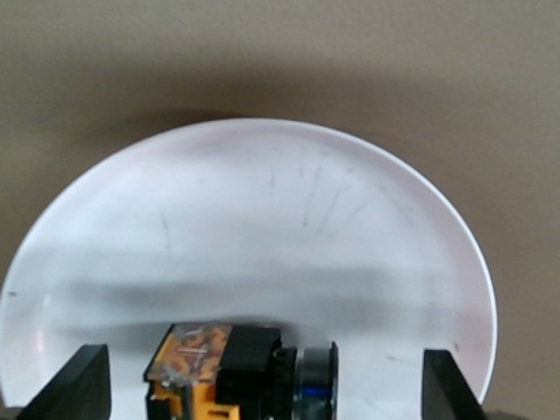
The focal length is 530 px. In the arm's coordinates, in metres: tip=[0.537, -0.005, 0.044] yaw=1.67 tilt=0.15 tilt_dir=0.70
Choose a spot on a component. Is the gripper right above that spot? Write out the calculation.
Component: at (218, 378)
Where the gripper would land: (266, 289)
Error right in the image ≈ -0.019 m
Error up in the image ≈ -0.017 m
Image right, in the arm's axes = (cos(yaw), sin(yaw)) = (cos(1.67), sin(1.67)) = (-0.099, 0.995)
Image up, in the arm's axes = (-sin(yaw), cos(yaw)) = (-0.995, -0.099)
Move = error right × image right + error up × image up = -0.019 × (-0.099, 0.995) + (-0.017) × (-0.995, -0.099) = (0.019, -0.017) m
Goal = tip + move = (0.537, -0.005) + (0.019, -0.017) = (0.556, -0.022) m
Distance to move = √(0.019² + (-0.017)²) = 0.025 m
Lined up (within 0.02 m)? 0.025 ≥ 0.02, so no
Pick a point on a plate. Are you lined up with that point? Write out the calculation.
Plate: at (295, 226)
Where the gripper would land: (266, 289)
Error right in the image ≈ 0.011 m
Error up in the image ≈ 0.026 m
Image right, in the arm's axes = (cos(yaw), sin(yaw)) = (cos(1.67), sin(1.67)) = (-0.099, 0.995)
Image up, in the arm's axes = (-sin(yaw), cos(yaw)) = (-0.995, -0.099)
Move = error right × image right + error up × image up = 0.011 × (-0.099, 0.995) + 0.026 × (-0.995, -0.099) = (-0.027, 0.008) m
Goal = tip + move = (0.537, -0.005) + (-0.027, 0.008) = (0.510, 0.003) m
Distance to move = √((-0.027)² + 0.008²) = 0.028 m
Lined up (within 0.02 m)? 0.028 ≥ 0.02, so no
